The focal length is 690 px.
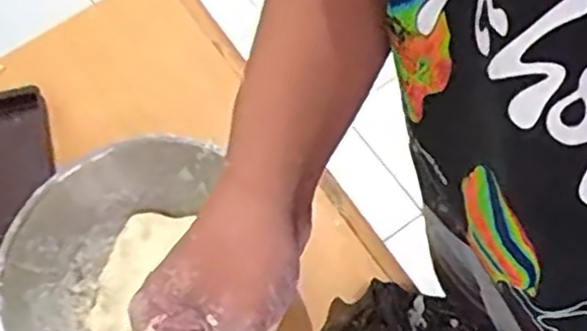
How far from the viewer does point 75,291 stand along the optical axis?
0.650 meters

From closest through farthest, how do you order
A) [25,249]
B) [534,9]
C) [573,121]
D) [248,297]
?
[534,9], [573,121], [248,297], [25,249]

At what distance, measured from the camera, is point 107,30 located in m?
0.789

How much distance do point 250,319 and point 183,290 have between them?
36mm

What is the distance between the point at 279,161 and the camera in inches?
14.17

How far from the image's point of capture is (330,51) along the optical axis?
0.374 metres

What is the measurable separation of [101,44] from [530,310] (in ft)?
1.873

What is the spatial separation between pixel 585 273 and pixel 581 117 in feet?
0.324

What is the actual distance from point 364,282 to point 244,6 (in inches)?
58.99

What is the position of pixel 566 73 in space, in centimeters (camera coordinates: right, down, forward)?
(9.7, -3.4, 23.9)

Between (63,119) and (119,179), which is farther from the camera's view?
(63,119)

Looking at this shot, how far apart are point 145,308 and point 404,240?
1.079 metres

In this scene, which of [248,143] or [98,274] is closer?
[248,143]

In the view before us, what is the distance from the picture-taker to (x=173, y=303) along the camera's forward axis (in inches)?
13.86

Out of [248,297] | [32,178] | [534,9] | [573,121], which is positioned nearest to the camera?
[534,9]

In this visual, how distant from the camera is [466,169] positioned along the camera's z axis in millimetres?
353

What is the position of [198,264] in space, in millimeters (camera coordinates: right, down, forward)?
(-45, 49, 350)

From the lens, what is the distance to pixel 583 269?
31.1cm

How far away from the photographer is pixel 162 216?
2.173 feet

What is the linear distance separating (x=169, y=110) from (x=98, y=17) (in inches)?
4.73

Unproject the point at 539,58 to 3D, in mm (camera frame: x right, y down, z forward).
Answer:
(87, -39, 240)

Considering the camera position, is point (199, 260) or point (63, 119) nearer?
point (199, 260)

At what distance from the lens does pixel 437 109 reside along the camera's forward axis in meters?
0.353
